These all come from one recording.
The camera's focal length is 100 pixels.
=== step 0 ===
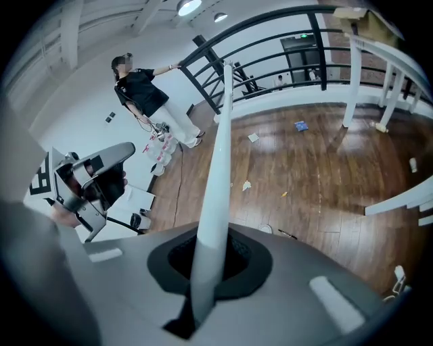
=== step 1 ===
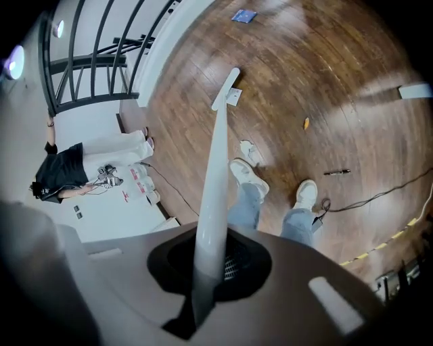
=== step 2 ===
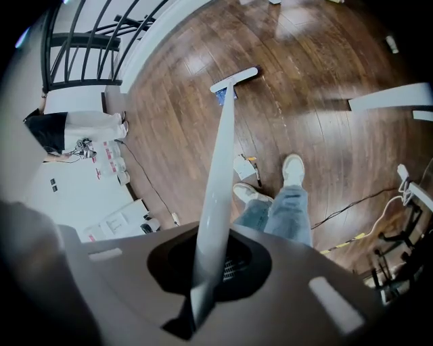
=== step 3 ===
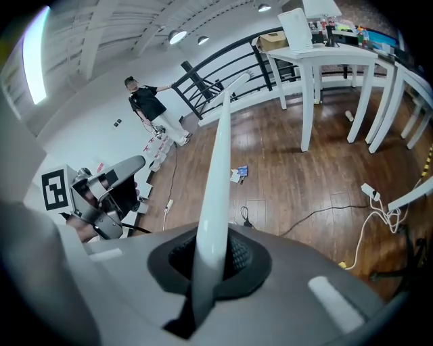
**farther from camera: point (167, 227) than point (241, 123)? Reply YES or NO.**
NO.

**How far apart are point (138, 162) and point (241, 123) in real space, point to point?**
Approximately 1.52 meters.

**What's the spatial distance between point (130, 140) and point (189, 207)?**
Approximately 2.13 meters.

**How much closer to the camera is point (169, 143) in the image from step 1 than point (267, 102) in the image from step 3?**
0.44 meters.

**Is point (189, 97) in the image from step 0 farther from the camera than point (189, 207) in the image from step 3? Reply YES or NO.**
YES.

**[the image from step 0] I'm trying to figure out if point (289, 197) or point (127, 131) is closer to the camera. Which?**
Point (289, 197).

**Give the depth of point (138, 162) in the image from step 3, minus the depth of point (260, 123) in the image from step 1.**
-0.28 meters.

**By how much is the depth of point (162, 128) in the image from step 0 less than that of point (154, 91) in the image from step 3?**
0.23 meters.

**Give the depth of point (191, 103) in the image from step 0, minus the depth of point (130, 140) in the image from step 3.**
0.83 meters.

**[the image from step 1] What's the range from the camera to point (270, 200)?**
Approximately 0.56 meters.

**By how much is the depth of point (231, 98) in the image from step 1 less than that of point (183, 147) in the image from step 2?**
0.25 meters.

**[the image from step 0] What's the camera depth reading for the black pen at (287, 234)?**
Approximately 0.52 meters.

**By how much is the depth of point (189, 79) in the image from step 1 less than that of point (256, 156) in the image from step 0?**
0.38 meters.

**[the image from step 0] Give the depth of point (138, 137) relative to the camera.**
Approximately 1.67 meters.

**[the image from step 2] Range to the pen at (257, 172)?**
Approximately 0.54 meters.

